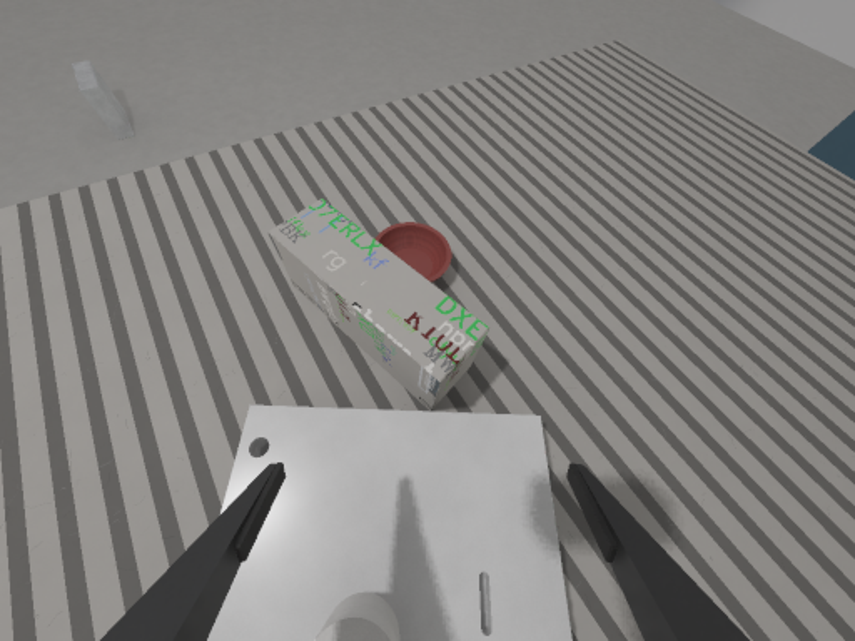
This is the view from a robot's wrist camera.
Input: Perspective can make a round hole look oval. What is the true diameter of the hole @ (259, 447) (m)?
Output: 0.011 m
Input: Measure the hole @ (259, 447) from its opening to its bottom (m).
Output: 0.018 m
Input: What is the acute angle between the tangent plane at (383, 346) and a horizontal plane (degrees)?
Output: 90 deg
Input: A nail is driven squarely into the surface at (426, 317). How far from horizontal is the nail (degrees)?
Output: 90 deg
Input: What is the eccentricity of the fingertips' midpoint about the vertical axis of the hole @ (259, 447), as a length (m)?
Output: 0.091 m
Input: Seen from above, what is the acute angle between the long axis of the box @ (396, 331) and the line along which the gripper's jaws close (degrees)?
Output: 42 deg
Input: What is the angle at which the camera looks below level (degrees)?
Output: 61 deg
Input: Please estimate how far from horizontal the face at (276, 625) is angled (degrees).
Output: 0 deg
